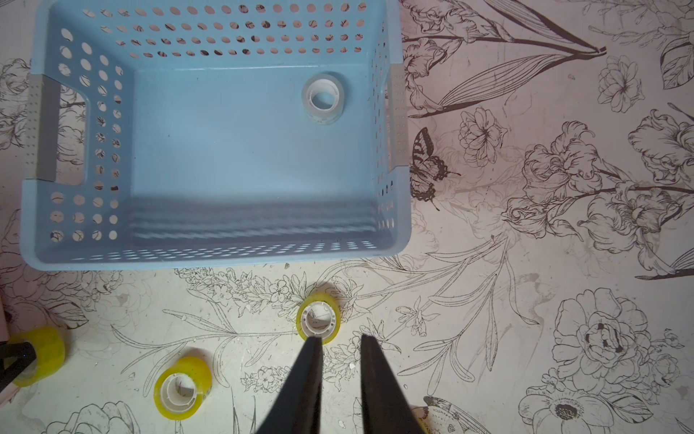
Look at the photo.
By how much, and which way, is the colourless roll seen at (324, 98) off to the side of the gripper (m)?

Should be 0.023 metres left.

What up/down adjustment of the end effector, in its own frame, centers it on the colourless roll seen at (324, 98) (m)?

You'd move 0.074 metres up.

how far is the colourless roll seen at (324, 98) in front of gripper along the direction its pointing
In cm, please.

24.1 centimetres or so.

